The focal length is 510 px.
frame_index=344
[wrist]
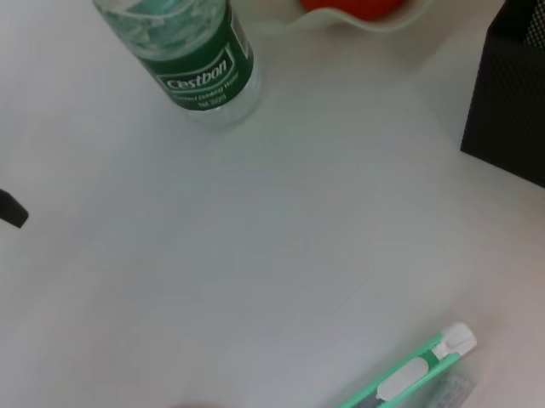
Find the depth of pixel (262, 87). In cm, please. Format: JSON {"value_cm": 32.7}
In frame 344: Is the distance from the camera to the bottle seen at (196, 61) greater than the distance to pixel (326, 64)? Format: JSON {"value": false}
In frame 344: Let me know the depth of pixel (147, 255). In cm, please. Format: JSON {"value_cm": 30.9}
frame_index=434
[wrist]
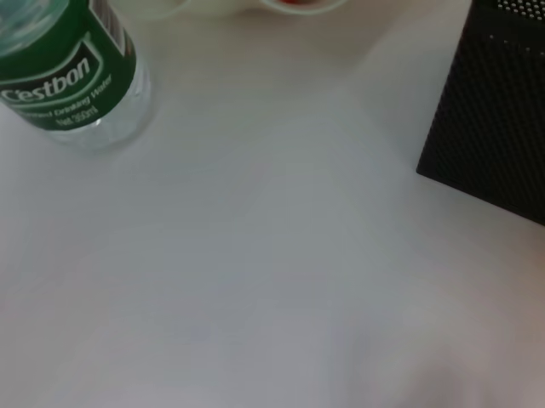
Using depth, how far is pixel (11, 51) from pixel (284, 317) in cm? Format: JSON {"value_cm": 13.6}
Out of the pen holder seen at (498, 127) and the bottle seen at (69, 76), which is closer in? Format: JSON {"value": "pen holder"}
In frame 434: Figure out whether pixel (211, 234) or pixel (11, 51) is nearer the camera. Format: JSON {"value": "pixel (11, 51)"}
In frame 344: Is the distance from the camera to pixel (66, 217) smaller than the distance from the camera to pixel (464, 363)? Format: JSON {"value": false}
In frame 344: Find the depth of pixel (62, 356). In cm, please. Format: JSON {"value_cm": 30.2}
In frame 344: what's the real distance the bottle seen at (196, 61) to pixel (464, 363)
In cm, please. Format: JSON {"value_cm": 19.9}
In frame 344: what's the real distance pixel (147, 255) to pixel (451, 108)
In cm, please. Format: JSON {"value_cm": 19.7}
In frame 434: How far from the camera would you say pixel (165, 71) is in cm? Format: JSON {"value_cm": 25.0}
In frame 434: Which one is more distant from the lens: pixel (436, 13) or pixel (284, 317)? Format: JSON {"value": "pixel (436, 13)"}
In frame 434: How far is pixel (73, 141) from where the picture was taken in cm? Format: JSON {"value_cm": 22.6}
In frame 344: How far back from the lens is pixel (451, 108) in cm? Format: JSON {"value_cm": 29.5}
